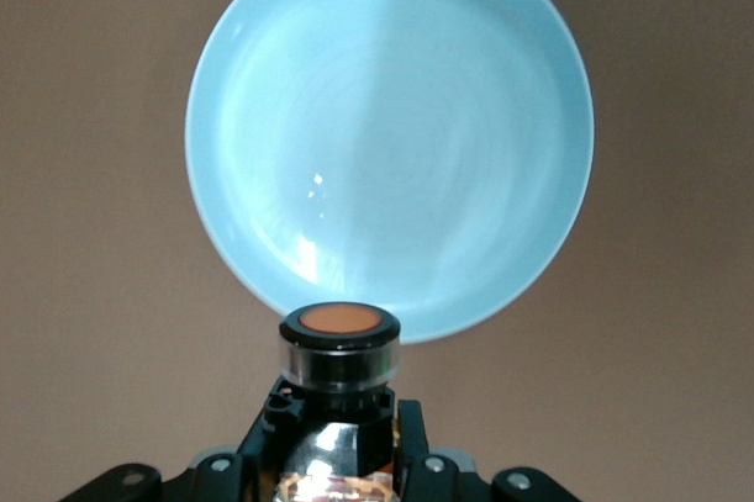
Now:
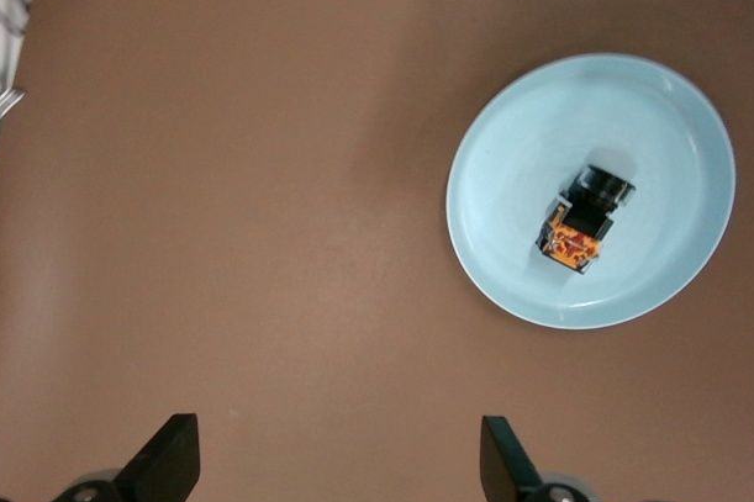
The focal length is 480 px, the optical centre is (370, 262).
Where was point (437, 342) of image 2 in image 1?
[257, 388]
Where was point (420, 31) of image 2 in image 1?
out of view
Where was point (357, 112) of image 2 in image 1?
[43, 88]
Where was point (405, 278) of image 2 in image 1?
[187, 311]
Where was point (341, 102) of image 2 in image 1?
[14, 77]
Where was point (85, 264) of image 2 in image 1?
out of view
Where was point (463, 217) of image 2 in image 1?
[234, 212]
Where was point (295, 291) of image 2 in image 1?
[45, 359]
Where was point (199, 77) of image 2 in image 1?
out of view
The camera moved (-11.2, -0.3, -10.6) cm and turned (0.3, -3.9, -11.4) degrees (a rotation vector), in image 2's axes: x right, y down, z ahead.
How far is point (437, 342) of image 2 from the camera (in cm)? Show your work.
Match in image 1: (257, 388)
Lens distortion: small
With the camera's turn undone = (257, 388) rotated by (-0.3, 3.9, 11.4) degrees = (268, 367)
Disparity in x = 268 - 437 = -169 px
Pixels from centre = 268 - 370 = -102 px
Depth = (focal length · move right - pixels from centre · move ahead) / disparity = (480 · (-11.2) - (-102) · (-10.6)) / (-169) = (-5376 - 1081.2) / (-169) = -6457.2 / (-169) = 38.2 cm
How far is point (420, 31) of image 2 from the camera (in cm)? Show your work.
Match in image 1: out of view, so can't triangulate
Estimated depth ≈ 32.3 cm
